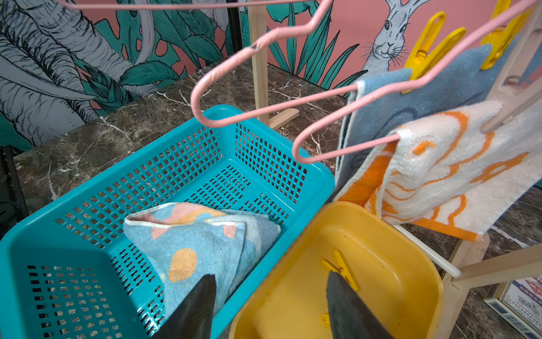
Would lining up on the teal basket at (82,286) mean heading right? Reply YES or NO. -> NO
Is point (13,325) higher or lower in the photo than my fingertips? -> lower
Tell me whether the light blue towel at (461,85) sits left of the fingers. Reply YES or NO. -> NO
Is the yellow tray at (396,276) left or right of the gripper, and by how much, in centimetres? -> 18.7 centimetres to the right
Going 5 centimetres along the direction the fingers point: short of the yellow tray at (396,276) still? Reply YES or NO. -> YES
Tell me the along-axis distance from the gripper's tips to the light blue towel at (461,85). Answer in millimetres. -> 146 millimetres
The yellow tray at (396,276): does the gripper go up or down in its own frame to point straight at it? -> down
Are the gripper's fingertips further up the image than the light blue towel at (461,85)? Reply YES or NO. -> NO
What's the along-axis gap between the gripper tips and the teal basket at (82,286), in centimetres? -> 9.6 centimetres
